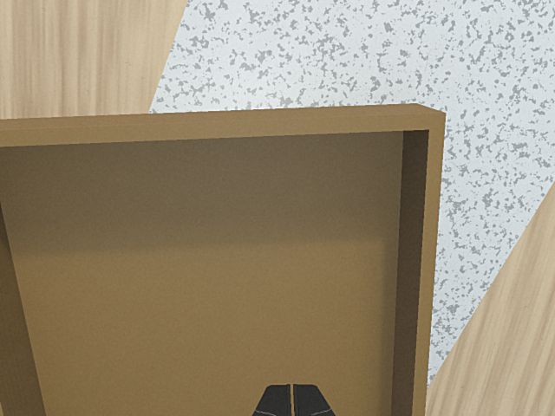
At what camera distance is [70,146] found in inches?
10.52

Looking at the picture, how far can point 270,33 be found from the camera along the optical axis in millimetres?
256

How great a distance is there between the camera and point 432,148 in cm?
23.3

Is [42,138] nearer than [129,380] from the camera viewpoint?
Yes

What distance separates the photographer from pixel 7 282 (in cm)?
27.9

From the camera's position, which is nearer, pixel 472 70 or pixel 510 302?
pixel 472 70

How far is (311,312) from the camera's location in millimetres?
304

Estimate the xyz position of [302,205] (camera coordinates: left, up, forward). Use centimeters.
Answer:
(-1.4, 0.1, 28.2)

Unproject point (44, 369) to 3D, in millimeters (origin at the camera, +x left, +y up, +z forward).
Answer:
(146, -101, 309)

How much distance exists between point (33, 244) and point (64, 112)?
3.13 inches

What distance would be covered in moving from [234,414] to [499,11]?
0.942 feet

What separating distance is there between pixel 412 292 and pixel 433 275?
2.0cm

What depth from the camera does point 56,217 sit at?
0.915 ft

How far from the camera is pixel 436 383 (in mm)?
327

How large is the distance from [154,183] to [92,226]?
0.045 metres

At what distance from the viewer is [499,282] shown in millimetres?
306

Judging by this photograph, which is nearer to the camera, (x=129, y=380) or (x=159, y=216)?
(x=159, y=216)
